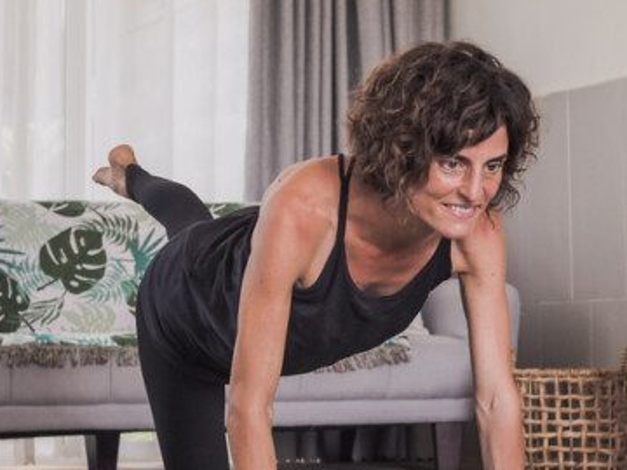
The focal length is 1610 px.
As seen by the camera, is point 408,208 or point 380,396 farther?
point 380,396

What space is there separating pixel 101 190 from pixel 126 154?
232cm

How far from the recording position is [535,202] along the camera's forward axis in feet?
17.5

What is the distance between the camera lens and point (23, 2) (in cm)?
554

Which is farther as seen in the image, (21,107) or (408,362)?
(21,107)

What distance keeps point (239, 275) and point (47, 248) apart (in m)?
2.51

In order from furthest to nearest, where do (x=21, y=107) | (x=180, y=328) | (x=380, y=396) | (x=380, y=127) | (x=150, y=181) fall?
(x=21, y=107) → (x=380, y=396) → (x=150, y=181) → (x=180, y=328) → (x=380, y=127)

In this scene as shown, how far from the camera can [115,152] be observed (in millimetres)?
3283

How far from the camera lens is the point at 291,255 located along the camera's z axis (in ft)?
7.25

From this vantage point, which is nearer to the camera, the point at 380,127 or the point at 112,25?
the point at 380,127

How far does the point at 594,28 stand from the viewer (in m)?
5.05

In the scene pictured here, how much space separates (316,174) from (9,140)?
134 inches

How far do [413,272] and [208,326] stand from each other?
0.37 m

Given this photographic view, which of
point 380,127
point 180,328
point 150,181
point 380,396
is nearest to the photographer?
point 380,127

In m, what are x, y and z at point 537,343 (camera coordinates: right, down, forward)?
(0.74, 0.36, 5.25)

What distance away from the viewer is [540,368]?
196 inches

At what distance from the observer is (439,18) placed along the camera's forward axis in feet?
19.2

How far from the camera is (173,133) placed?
18.6ft

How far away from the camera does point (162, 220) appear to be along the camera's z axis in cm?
310

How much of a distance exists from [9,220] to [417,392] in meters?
1.33

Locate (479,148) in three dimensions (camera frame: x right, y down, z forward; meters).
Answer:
(0.21, -0.11, 2.07)

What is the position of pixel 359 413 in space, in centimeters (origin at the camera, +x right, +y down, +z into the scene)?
(13, 50, 451)

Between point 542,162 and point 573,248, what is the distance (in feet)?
1.17
